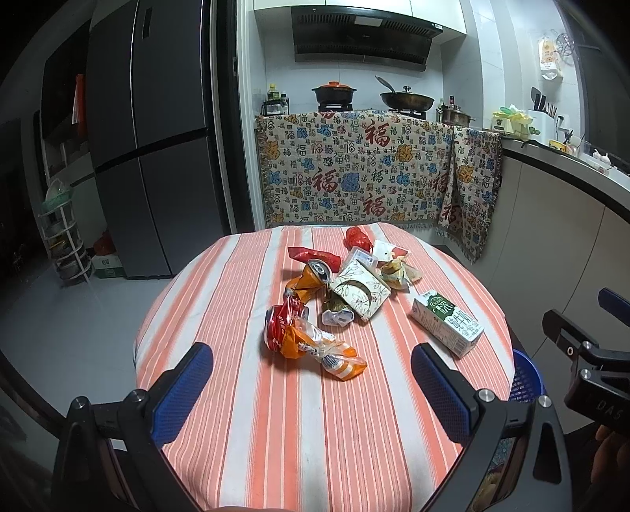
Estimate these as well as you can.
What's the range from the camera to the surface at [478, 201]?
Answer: 0.843 meters
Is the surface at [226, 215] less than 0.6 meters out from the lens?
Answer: no
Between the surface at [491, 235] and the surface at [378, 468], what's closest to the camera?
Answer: the surface at [378, 468]
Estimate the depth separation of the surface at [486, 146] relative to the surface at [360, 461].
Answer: 0.520 meters
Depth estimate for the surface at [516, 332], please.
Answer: 0.703 meters
